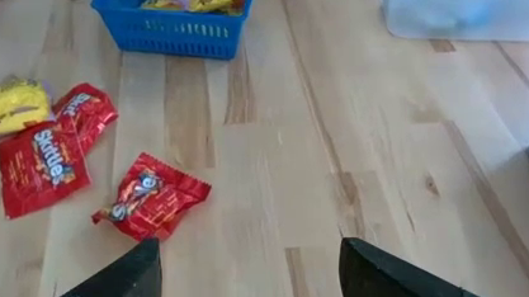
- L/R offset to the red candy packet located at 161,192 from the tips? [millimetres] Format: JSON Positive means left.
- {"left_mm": 58}
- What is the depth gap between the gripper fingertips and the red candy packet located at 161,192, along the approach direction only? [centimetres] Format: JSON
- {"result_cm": 20.1}
